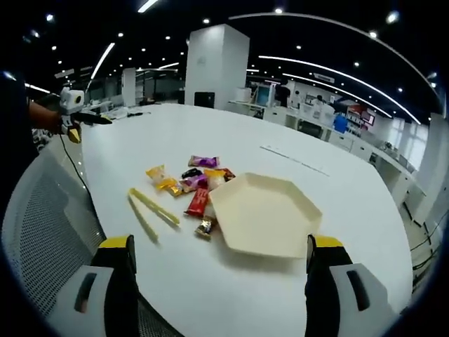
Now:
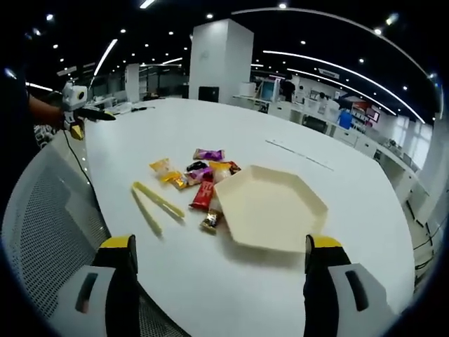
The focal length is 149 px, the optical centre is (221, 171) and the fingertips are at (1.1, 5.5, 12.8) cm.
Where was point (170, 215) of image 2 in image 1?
[166, 222]
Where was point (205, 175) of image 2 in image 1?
[200, 182]
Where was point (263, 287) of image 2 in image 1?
[259, 292]
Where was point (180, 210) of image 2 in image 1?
[175, 216]
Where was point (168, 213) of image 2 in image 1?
[163, 220]
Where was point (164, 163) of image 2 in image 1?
[159, 170]
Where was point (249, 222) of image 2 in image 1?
[243, 228]
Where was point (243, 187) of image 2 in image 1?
[238, 194]
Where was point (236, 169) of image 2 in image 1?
[231, 176]
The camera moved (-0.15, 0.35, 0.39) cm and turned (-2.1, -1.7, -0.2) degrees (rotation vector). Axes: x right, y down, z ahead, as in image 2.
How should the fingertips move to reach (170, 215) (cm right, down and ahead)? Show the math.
Match in image 1: (166, 222)
Lens distortion: small
Without the rotation = (166, 222) rotated by (2.1, 1.7, 0.2) degrees = (171, 215)
Shift in x = 171 - 170 = 1 px, too small to triangulate
Depth ≈ 23.5 cm
Right of the camera ≈ -8.7 cm
Down from the camera ≈ 7.5 cm
From the fingertips = (right, down, depth) - fingertips = (-8.7, 7.5, 23.5) - (1.1, 5.5, 12.8) = (-9.8, 2.0, 10.7) cm
Between the fingers? no
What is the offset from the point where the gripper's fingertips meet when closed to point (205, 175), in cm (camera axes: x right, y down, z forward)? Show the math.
Match in image 1: (200, 182)
Lens distortion: small
Without the rotation = (200, 182) rotated by (2.1, 1.7, 0.2) degrees = (205, 176)
Shift in y = 176 - 175 = 1 px, too small to triangulate
Depth ≈ 31.9 cm
Right of the camera = (x - centre x) × depth / focal length = (205 - 221) × 31.9 / 149 = -3.4 cm
Down from the camera = (y - centre y) × depth / focal length = (175 - 171) × 31.9 / 149 = 0.9 cm
From the fingertips = (right, down, depth) - fingertips = (-3.4, 0.9, 31.9) - (1.1, 5.5, 12.8) = (-4.5, -4.6, 19.1) cm
Between the fingers? no
